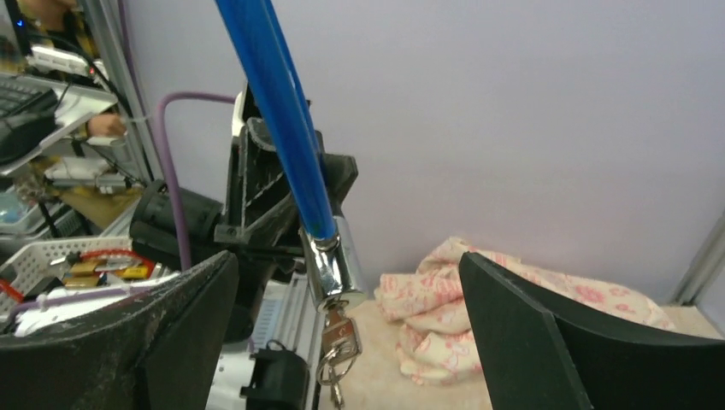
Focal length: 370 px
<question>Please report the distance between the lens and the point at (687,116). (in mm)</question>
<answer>Roughly 569 mm.</answer>
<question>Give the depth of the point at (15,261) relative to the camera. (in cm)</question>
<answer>Roughly 69.8 cm.</answer>
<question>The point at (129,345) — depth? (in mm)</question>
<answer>Roughly 76 mm.</answer>
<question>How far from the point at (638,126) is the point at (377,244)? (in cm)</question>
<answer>Roughly 47.9 cm.</answer>
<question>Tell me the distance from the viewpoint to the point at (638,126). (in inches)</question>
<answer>Roughly 22.9 in.</answer>
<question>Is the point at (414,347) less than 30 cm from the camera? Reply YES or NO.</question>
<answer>NO.</answer>
